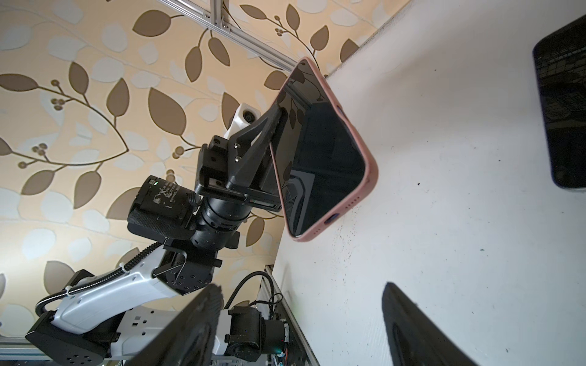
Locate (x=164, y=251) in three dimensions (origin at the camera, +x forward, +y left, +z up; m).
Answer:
(0.296, 0.198, -0.099)

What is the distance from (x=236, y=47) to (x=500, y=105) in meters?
0.795

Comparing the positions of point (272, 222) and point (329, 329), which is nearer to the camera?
point (329, 329)

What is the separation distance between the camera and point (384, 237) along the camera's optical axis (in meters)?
0.322

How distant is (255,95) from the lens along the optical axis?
783 millimetres

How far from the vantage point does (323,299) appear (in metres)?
0.418

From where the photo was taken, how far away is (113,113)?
623 millimetres

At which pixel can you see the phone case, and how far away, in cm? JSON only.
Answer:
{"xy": [371, 171], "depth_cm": 10.3}

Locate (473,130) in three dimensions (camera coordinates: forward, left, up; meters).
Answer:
(0.247, -0.209, 0.054)

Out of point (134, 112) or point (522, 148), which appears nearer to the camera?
point (522, 148)

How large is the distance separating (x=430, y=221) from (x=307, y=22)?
0.618m

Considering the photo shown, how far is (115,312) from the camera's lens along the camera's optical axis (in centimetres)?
30.2

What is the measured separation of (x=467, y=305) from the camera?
0.206m

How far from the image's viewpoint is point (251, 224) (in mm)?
778

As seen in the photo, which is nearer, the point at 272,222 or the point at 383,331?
the point at 383,331

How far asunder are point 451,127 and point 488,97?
0.045 metres

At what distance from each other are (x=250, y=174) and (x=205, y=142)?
59.7cm

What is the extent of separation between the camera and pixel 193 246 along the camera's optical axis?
0.901 ft
